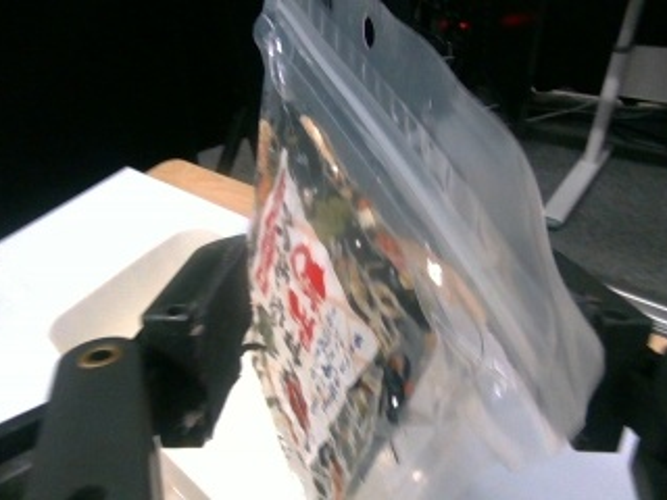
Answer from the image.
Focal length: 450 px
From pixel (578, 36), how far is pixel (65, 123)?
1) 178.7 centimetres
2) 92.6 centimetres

1) 178.7 centimetres

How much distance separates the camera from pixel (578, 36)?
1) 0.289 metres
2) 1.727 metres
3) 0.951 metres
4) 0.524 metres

2) 1.727 metres

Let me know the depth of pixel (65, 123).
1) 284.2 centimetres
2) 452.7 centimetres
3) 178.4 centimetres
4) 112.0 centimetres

4) 112.0 centimetres

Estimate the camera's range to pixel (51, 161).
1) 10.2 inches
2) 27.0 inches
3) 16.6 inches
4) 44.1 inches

4) 44.1 inches

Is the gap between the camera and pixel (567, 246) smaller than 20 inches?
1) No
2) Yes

1) No

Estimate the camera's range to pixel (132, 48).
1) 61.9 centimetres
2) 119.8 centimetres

2) 119.8 centimetres

